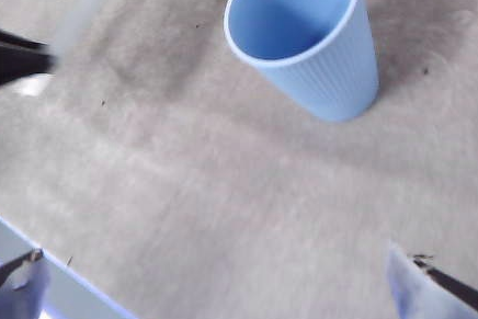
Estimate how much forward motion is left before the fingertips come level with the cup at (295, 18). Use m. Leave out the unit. 0.246
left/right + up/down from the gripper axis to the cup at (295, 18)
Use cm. right: 5.2, up: 4.5
